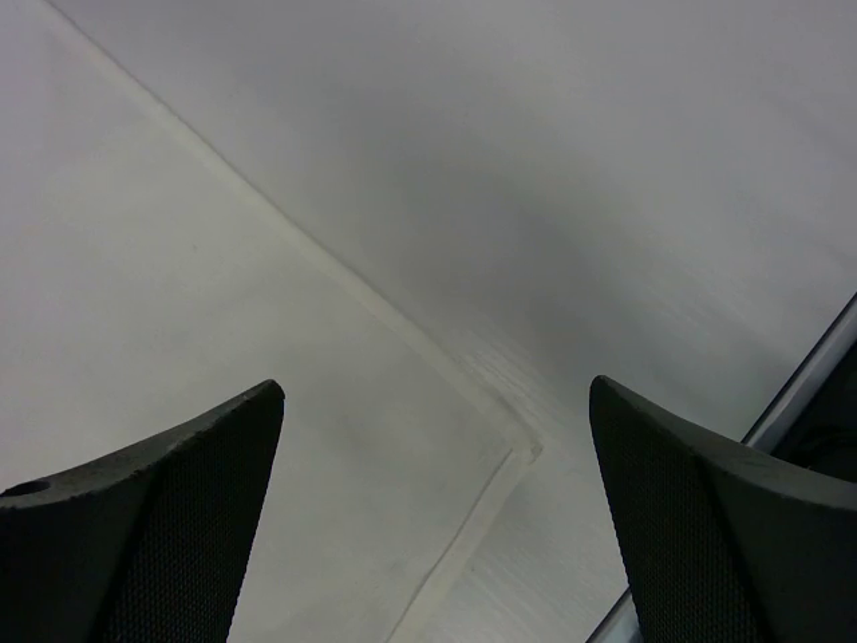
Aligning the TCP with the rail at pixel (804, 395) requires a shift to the right.
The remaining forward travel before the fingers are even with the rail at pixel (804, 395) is 4.2 cm.
